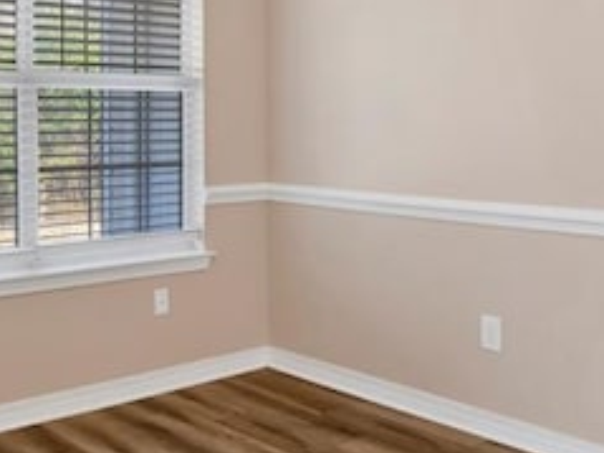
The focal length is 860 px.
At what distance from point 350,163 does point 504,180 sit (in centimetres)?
76

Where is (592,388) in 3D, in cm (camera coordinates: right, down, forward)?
(98, 54, 327)

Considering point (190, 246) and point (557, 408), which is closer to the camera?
point (557, 408)

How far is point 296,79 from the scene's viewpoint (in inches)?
162

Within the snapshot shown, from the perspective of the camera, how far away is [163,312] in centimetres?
392

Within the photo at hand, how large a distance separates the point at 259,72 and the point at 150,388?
1579 millimetres

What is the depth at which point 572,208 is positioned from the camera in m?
3.25

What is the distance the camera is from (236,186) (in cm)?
417

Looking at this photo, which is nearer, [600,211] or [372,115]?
[600,211]

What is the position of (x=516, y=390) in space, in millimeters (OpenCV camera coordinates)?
(778, 597, 3473)

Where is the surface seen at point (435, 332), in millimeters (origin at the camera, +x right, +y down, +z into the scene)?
(524, 418, 3707)

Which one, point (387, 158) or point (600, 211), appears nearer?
point (600, 211)

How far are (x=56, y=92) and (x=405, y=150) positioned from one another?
4.88 feet

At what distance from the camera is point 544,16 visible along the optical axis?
10.7 feet

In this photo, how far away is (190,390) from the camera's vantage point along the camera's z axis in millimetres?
3953

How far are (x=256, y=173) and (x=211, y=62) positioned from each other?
0.61 meters

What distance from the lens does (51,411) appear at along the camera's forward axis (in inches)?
139

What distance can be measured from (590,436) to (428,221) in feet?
3.17

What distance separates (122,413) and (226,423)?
44cm

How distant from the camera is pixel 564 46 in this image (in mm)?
3211

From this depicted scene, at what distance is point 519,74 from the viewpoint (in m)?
3.34
